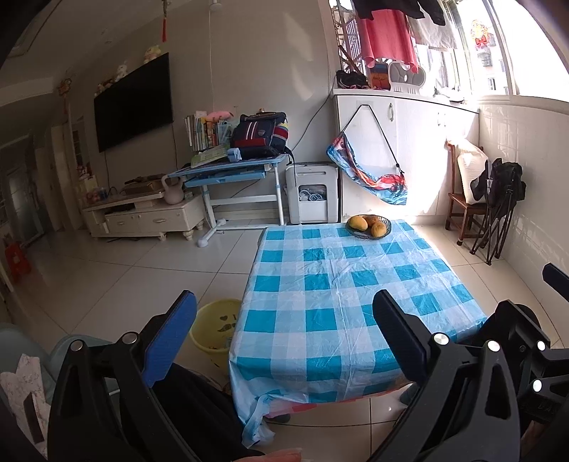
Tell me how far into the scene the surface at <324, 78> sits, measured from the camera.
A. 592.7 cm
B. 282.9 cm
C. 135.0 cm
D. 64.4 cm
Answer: C
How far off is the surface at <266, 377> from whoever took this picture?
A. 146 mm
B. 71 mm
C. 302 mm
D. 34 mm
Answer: C
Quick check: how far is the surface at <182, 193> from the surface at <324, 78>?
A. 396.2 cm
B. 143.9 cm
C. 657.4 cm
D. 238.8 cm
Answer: B
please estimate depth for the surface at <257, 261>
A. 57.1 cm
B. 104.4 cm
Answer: A
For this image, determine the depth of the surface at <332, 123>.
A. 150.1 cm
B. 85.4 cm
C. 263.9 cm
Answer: A
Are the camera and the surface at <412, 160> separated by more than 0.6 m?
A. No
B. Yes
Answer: B
